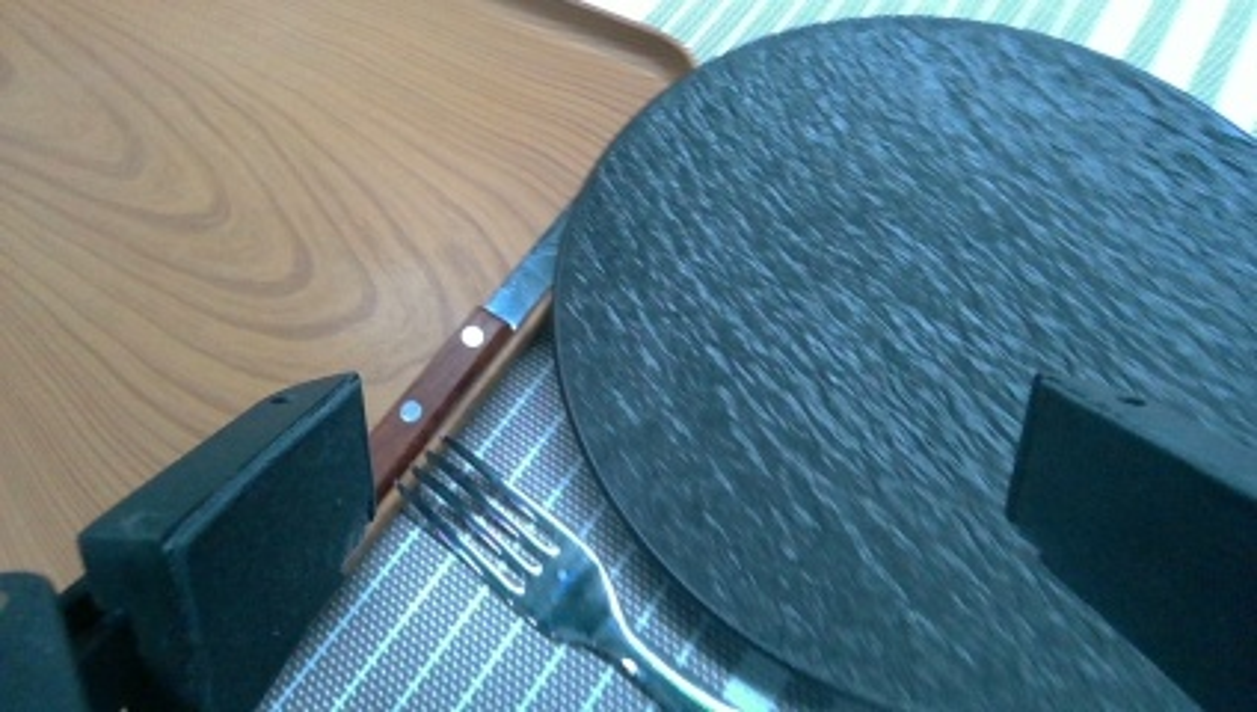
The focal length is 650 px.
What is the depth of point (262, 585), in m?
0.07
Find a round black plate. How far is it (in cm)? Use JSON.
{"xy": [917, 212], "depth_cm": 19.1}
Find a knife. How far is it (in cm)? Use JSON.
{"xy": [496, 330], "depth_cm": 18.8}
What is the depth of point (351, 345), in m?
0.20
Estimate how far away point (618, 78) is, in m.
0.24
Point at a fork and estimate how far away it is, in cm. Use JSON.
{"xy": [544, 571], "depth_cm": 16.7}
